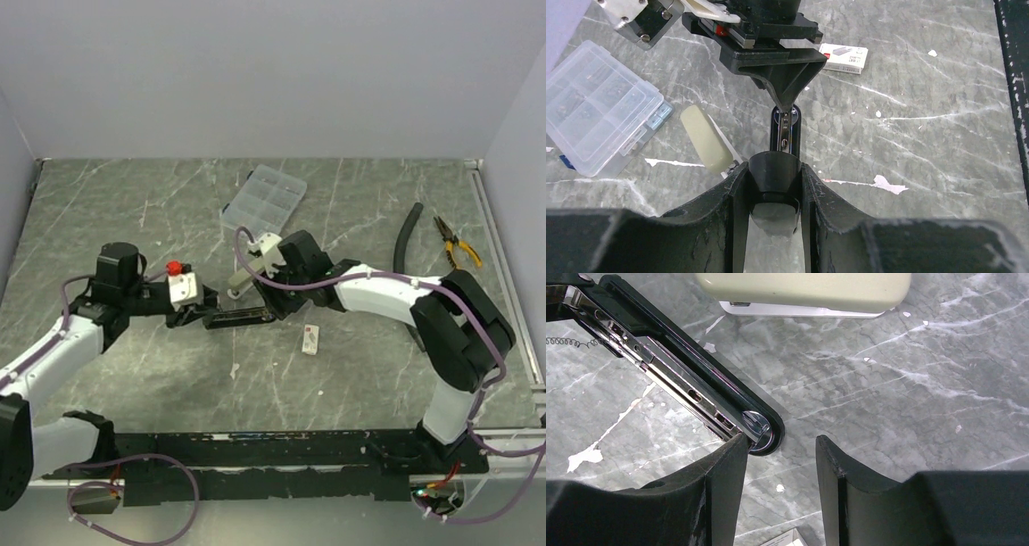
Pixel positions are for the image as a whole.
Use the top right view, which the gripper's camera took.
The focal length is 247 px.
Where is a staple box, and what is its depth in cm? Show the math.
Location: (843, 57)
Endpoints: (841, 71), (844, 46)
Apparent span = sqrt((844 - 841)^2 + (71 - 46)^2) = 25 px
Actual span: about 3.2 cm
Depth = focal length * actual span / apparent span = 247 * 3.2 / 25 = 31.6 cm
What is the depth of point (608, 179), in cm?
33.4
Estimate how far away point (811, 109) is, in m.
0.31
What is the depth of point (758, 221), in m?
0.13
